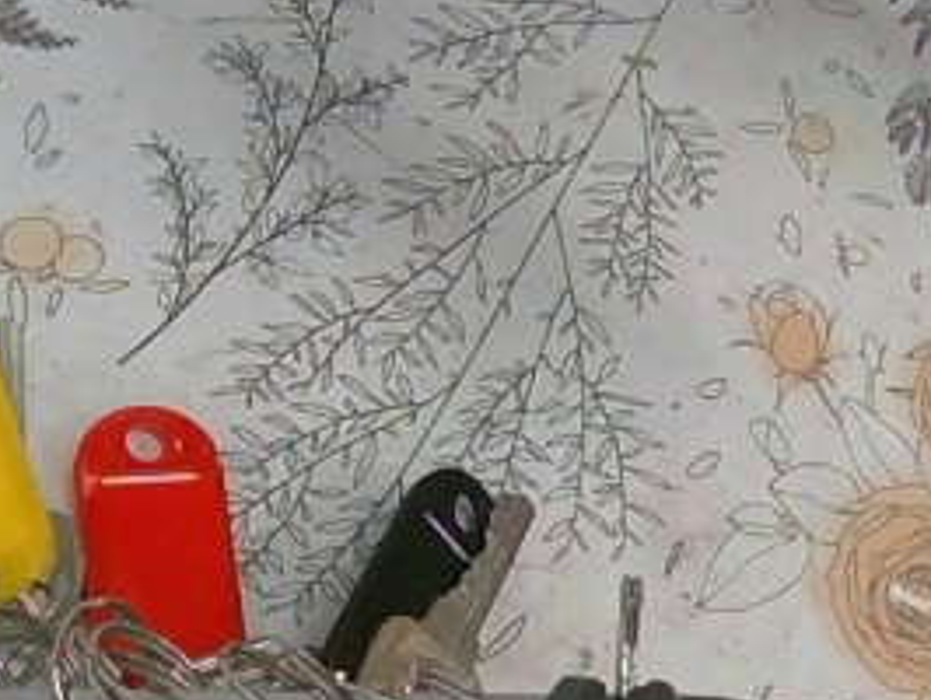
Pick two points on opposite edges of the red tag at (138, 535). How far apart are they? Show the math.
Physical size ≈ 2.0 cm
Edge pixels: (86, 543), (228, 524)
Apparent size = √((228 − 86)² + (543 − 524)²) = 143 px
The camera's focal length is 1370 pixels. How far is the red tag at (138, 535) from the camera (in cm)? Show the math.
Distance from the camera = focal length × physical size ÷ apparent size = 1370 × 2.0 ÷ 143 = 19.2 cm
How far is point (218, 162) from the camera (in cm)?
23.3
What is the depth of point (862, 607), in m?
0.242
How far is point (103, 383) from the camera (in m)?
0.215
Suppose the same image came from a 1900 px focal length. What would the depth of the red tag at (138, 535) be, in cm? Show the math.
Distance from the camera = focal length × physical size ÷ apparent size = 1900 × 2.0 ÷ 143 = 26.6 cm
